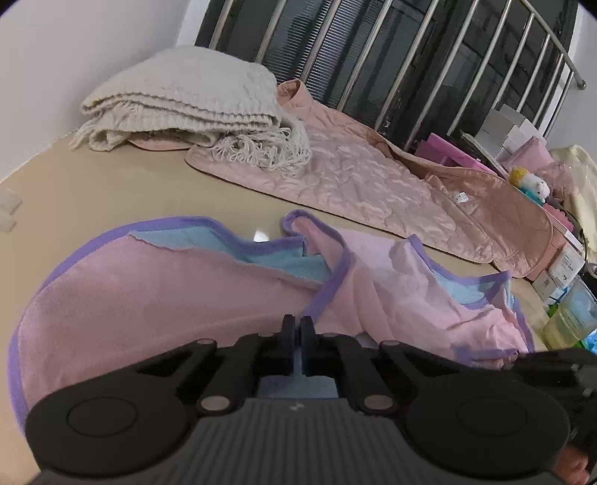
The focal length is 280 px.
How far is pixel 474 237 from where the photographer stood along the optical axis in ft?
1.432

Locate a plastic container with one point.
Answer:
(571, 313)

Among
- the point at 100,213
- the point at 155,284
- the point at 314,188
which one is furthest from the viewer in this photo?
the point at 314,188

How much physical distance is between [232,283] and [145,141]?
0.253m

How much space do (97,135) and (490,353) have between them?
1.675ft

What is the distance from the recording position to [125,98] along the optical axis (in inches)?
10.24

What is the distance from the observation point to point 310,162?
426mm

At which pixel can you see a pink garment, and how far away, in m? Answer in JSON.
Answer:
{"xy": [149, 298], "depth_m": 0.155}

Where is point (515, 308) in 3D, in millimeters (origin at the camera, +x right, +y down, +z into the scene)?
(294, 75, 286)

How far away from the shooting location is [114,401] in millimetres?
51

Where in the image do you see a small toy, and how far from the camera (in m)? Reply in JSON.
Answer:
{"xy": [529, 183], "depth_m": 0.479}

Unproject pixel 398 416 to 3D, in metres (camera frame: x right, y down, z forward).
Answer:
(0.024, 0.039, 0.055)

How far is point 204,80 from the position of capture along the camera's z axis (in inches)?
12.78

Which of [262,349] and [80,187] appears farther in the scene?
[80,187]

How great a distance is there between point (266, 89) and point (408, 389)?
42.0 cm

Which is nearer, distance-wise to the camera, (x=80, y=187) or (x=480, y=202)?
(x=80, y=187)

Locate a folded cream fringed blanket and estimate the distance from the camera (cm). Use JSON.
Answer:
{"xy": [186, 104], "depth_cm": 29.5}

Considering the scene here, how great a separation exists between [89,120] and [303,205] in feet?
1.028

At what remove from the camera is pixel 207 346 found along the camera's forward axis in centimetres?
8.7

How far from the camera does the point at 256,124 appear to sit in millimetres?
334

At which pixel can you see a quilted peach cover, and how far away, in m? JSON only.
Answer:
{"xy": [355, 175], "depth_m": 0.458}

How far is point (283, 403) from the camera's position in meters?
0.060
